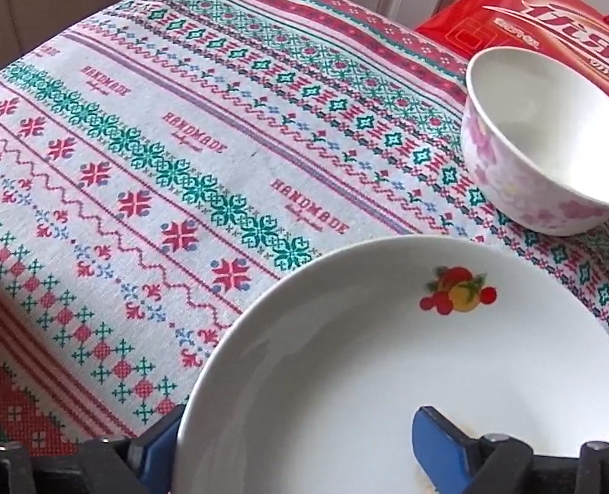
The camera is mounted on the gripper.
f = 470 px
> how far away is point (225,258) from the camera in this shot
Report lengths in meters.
0.195
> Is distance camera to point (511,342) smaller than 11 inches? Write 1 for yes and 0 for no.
1
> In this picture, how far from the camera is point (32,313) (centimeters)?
16.8
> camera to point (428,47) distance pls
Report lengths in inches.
12.0
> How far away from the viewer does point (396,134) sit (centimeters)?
25.3
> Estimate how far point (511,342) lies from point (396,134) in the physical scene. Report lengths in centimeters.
13.2
